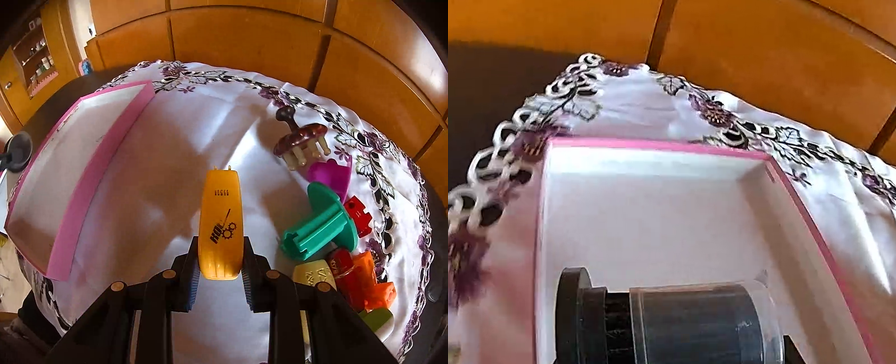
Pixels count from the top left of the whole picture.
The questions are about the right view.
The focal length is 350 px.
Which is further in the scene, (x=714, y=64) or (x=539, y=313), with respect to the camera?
(x=714, y=64)

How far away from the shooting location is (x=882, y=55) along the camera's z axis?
1.409 ft

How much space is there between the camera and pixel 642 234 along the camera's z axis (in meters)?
0.237

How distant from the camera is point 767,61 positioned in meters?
0.472

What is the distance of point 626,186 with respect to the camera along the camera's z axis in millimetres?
269

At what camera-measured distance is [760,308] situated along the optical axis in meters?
0.092

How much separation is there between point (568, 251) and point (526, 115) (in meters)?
0.171

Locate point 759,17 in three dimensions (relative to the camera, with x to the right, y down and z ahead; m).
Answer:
(0.115, -0.229, 0.433)

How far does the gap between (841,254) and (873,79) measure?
32.4 centimetres

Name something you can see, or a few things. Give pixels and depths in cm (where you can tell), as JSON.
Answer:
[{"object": "clear cap", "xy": [666, 350]}, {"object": "pink-edged tray", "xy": [657, 169], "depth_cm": 28.4}]

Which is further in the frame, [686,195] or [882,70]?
[882,70]

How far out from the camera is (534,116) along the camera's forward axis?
1.051 feet

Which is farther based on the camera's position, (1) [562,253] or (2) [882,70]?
(2) [882,70]

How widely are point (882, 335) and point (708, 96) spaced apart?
33.3cm

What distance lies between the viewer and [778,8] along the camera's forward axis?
420 mm

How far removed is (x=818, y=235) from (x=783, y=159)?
14.3 cm

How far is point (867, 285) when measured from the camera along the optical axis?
26.3 cm

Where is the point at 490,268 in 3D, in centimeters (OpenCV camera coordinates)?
(-11.2, 4.9, 19.2)
